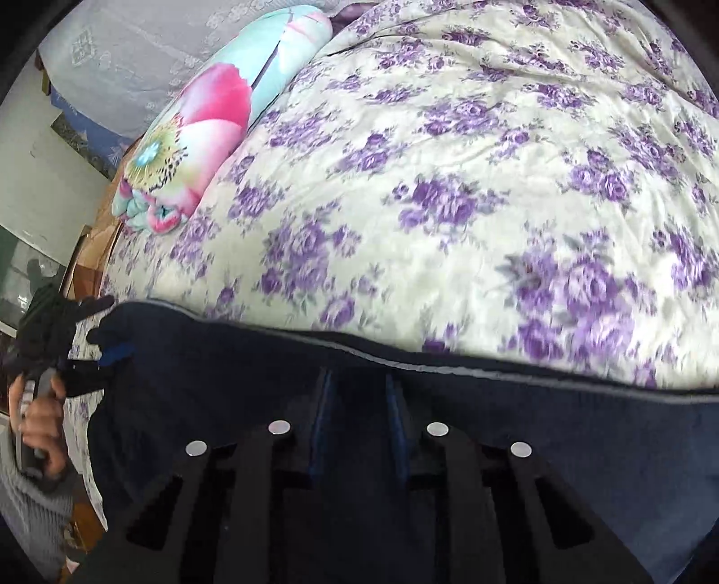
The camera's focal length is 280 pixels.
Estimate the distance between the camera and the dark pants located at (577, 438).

7.2 centimeters

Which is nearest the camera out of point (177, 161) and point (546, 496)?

point (546, 496)

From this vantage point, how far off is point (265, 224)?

20.0 centimeters

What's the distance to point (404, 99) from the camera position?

19.7 centimeters

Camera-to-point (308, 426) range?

7.8 centimeters

